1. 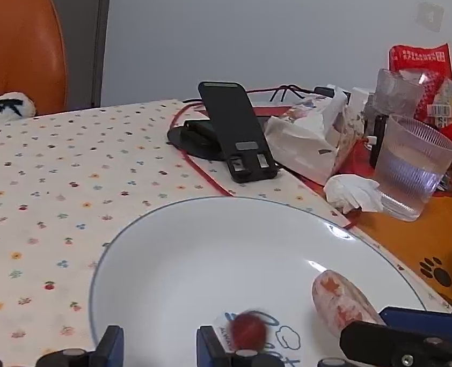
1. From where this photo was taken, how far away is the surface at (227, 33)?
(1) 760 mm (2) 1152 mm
2
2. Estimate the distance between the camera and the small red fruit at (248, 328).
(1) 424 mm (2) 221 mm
2
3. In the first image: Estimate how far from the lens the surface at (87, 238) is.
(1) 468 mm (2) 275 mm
2
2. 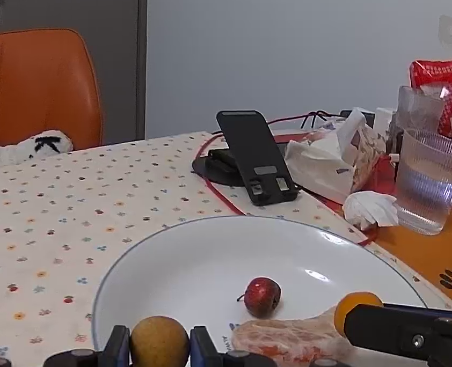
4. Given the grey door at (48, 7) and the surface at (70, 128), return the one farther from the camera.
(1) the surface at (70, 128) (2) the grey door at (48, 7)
2
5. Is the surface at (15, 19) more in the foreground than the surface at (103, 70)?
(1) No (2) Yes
2
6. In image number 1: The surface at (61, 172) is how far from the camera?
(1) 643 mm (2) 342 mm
2
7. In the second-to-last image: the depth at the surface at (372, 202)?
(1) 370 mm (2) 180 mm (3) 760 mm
1
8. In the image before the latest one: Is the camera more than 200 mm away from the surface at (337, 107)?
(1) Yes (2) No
1
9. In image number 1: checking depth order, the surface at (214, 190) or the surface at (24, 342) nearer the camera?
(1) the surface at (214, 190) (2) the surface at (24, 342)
2
